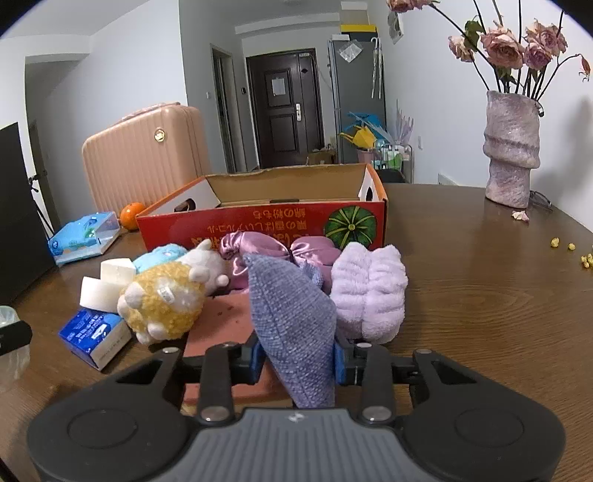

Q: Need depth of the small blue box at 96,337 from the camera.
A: ~19.6 cm
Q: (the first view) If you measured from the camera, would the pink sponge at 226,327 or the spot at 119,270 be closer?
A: The pink sponge at 226,327
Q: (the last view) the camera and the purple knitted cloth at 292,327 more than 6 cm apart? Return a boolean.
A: True
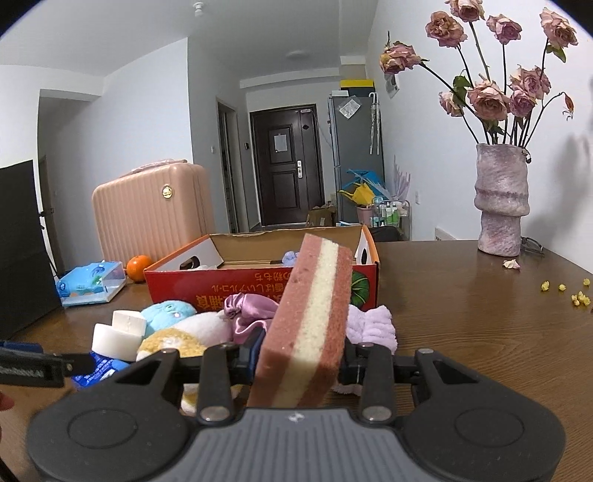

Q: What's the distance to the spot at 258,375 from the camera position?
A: ~9.4 cm
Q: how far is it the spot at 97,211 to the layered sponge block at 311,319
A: ~71.0 cm
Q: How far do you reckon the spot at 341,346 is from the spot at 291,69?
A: ~478.8 cm
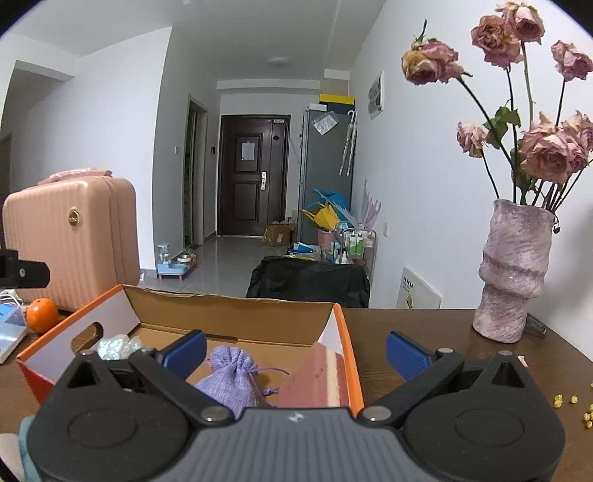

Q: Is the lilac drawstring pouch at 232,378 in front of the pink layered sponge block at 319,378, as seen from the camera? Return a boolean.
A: False
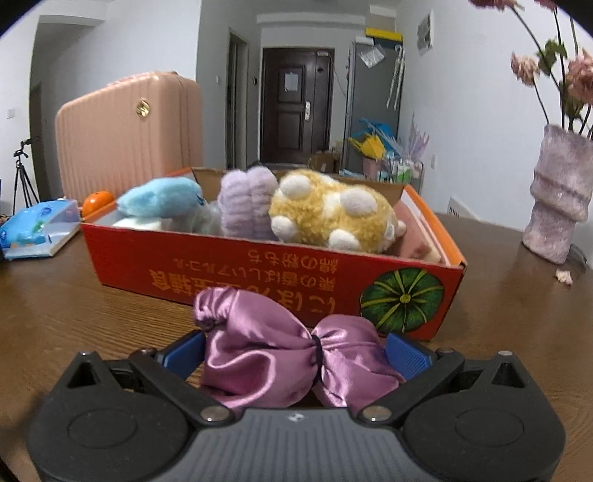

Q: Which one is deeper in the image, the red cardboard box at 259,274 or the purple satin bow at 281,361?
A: The red cardboard box
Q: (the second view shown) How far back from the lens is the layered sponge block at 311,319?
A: ~10.6 cm
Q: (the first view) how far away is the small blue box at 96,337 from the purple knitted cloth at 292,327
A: ~20.8 cm
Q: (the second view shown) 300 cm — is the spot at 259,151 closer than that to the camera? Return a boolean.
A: False
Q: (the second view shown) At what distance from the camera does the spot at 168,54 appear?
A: ~215.6 cm
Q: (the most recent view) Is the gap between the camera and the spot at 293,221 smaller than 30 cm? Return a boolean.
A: True
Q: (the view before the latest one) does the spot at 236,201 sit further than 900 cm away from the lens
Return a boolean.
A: False
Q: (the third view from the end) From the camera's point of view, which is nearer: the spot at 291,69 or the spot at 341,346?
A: The spot at 341,346
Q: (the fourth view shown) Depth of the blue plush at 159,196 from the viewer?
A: ~22.0 cm
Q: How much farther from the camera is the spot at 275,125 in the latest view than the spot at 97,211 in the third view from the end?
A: 364.4 cm
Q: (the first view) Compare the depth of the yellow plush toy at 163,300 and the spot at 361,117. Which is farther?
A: The spot at 361,117
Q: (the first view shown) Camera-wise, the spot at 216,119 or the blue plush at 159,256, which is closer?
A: The blue plush at 159,256
